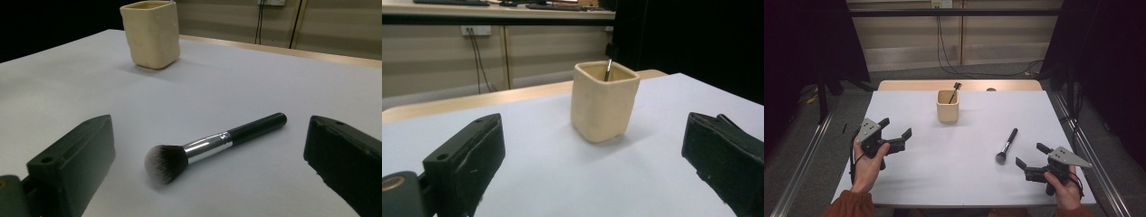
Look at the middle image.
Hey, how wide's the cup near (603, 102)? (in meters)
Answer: Maybe 0.095 m.
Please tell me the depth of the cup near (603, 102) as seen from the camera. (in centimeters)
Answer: About 26.9 cm from the camera.
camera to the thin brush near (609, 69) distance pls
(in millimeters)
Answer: Somewhere near 328 mm.
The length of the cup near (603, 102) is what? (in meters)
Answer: Approximately 0.134 m.
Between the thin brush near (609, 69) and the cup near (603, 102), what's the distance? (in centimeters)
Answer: Best guess: 8.5 cm.
